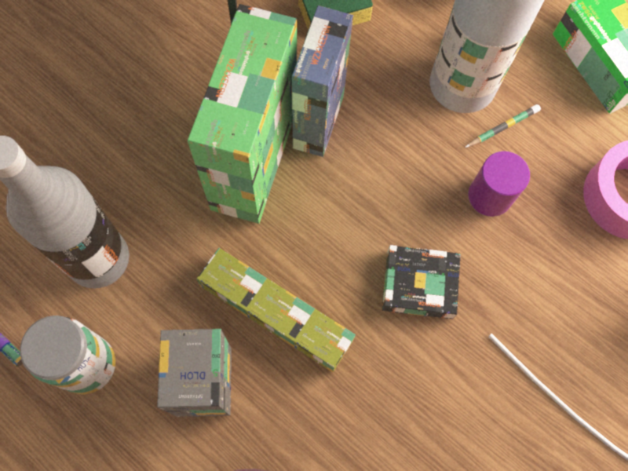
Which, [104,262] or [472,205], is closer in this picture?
[104,262]

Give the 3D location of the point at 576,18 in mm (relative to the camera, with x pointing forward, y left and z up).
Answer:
(923, -331, 273)

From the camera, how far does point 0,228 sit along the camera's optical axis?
2.908 feet

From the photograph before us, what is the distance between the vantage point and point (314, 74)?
75.8 centimetres

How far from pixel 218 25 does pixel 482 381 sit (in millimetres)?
569

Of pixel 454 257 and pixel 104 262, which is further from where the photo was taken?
pixel 454 257

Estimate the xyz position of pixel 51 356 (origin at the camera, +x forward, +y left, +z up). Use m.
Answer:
(0.714, 0.256, -0.118)

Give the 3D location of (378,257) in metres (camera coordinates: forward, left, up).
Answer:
(0.884, -0.078, -0.027)

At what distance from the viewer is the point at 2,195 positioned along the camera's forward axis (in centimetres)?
90.0

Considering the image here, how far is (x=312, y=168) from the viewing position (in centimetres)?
91.9

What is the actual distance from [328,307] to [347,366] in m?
0.072

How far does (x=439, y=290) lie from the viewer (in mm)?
845

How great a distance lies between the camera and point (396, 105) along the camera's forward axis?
3.112 feet

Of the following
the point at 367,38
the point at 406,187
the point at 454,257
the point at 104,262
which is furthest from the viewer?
the point at 367,38

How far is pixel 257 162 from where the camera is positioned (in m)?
0.760

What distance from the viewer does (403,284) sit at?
84.6 centimetres

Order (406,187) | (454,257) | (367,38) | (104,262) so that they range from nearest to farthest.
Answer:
(104,262), (454,257), (406,187), (367,38)

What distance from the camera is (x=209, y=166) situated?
2.485 ft

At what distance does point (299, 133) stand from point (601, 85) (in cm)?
39.6

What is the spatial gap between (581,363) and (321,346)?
1.001 ft

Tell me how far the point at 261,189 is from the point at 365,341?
0.213m

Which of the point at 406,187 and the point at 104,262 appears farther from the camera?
the point at 406,187

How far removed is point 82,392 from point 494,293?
0.486 metres
